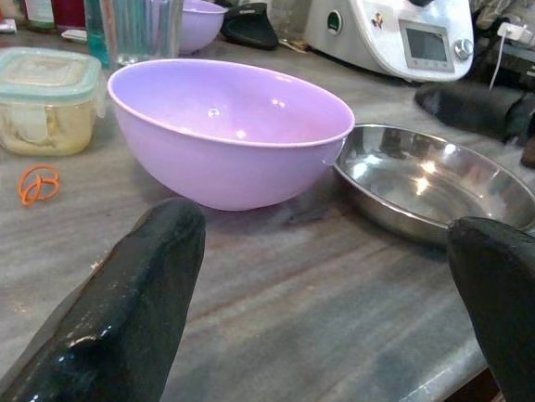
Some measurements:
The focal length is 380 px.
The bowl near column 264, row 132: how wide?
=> 12.0 centimetres.
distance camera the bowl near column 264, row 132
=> 29.2 centimetres.
